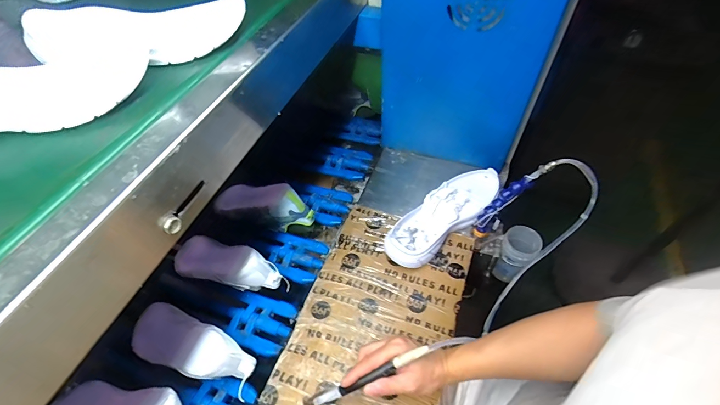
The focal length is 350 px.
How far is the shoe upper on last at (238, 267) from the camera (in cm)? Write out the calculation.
Opposite edges: (174, 256), (289, 284)
Physical size: about 21.7 cm
Size in the image = sqrt((289 - 174)^2 + (284 - 256)^2) = 118 px
Distance from the camera = focal length * physical size / size in the image = 350 * 21.7 / 118 = 64.4 cm
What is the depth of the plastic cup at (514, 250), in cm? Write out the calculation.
Opposite edges: (534, 230), (493, 276)
Physical size: about 13.4 cm
Size in the image = sqrt((534 - 493)^2 + (276 - 230)^2) = 62 px
Distance from the camera = focal length * physical size / size in the image = 350 * 13.4 / 62 = 75.6 cm
